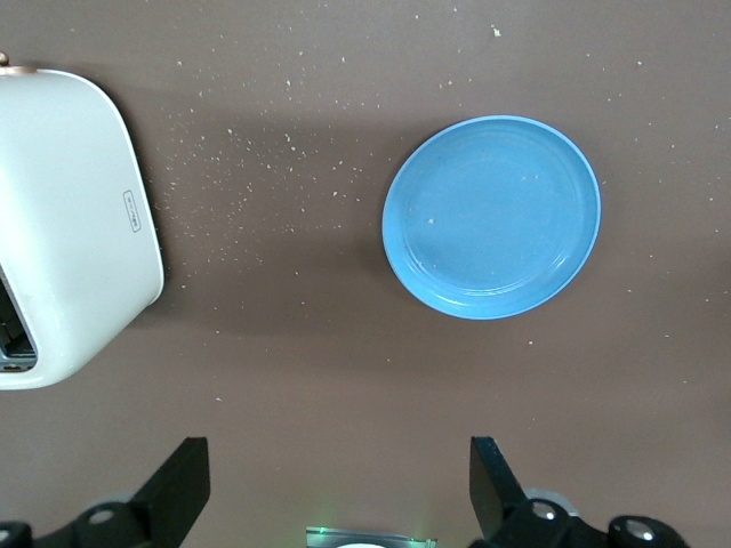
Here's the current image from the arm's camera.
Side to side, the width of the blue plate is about 0.197 meters.
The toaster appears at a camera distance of 0.321 meters.
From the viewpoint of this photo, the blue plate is 0.422 meters away.
